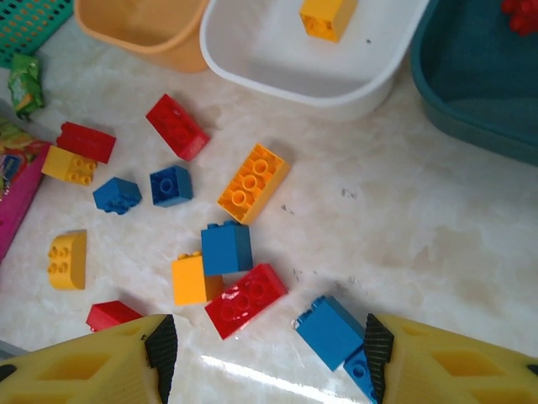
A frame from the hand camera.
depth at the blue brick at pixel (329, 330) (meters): 0.232
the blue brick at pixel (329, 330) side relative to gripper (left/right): right
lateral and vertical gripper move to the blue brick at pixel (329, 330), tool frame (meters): right: 0.043, down: 0.108
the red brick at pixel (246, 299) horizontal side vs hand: left
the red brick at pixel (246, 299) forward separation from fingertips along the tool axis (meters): 0.140
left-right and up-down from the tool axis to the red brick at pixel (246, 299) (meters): left: 0.018, down: 0.112
